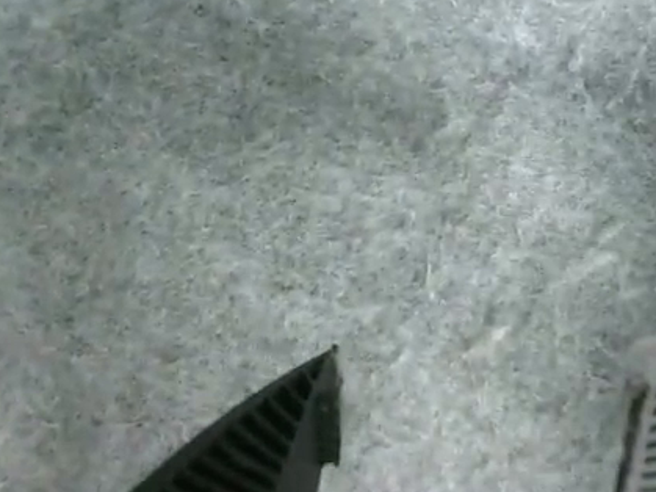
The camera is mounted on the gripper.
Operator: What's the z-distance of the point at column 102, row 461 from the camera? Tell me briefly.
Robot: About 22.0 cm from the camera.
Operator: How far does the camera sit from the point at column 343, row 202? Tell me briefly.
Robot: It's about 21.3 cm away.
Operator: Quick one: depth of the point at column 273, row 339? Tell me briefly.
Robot: Approximately 21.4 cm.
Operator: Judging from the image, how far is the point at column 16, row 13 from the point at column 343, row 202? Tell me briefly.
Robot: Approximately 11.8 cm.
